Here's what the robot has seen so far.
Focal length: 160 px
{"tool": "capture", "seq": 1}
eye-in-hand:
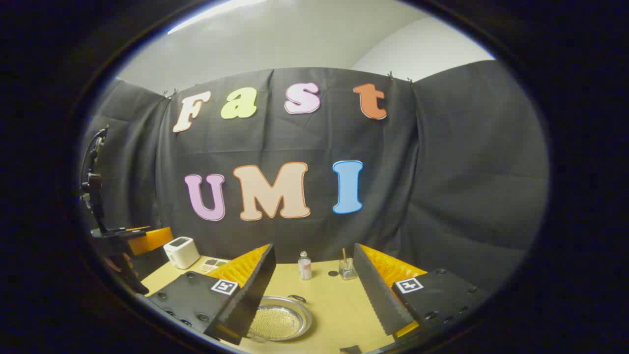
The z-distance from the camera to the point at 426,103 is 812 millimetres.
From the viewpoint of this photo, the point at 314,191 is 821 millimetres away.
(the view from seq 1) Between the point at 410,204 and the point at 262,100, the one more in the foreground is the point at 262,100.
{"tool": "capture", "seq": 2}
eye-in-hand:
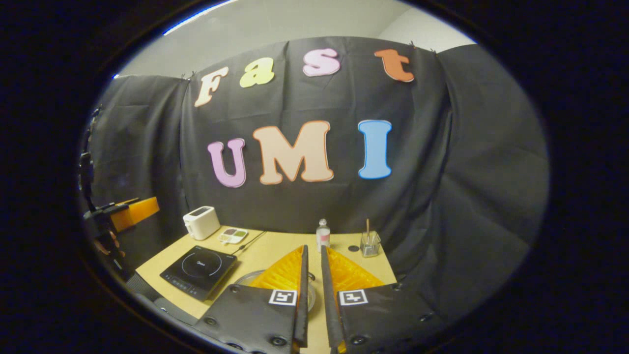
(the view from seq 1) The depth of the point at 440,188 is 726 millimetres.
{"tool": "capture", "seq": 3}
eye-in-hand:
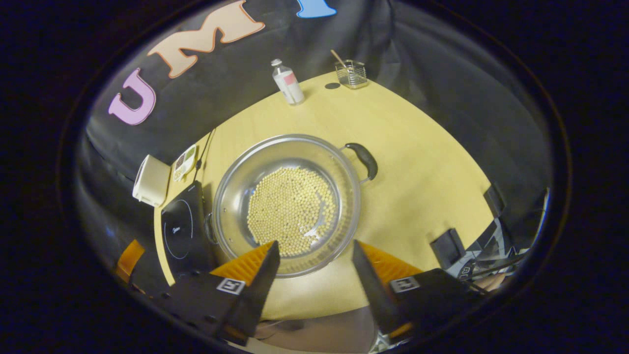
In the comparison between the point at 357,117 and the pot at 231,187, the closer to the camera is the pot at 231,187.
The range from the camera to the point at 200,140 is 570 millimetres.
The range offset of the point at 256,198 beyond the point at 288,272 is 118 millimetres.
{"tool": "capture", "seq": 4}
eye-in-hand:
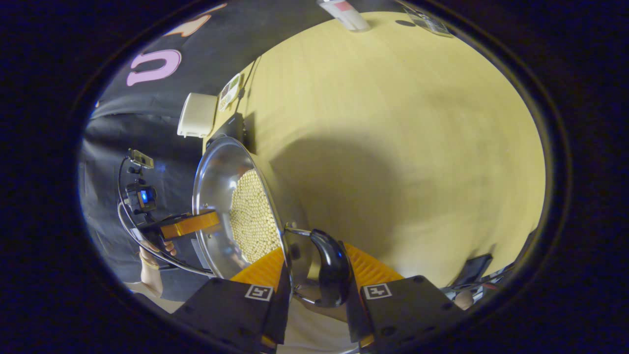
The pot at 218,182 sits 267 millimetres from the camera.
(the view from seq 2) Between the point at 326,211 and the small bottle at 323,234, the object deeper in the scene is the point at 326,211.
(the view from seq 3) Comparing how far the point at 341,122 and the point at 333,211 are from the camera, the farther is the point at 341,122.
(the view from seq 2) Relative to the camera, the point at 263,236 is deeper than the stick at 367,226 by 140 millimetres.
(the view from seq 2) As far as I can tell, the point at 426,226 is 781 millimetres from the camera.
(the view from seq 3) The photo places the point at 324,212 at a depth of 285 millimetres.
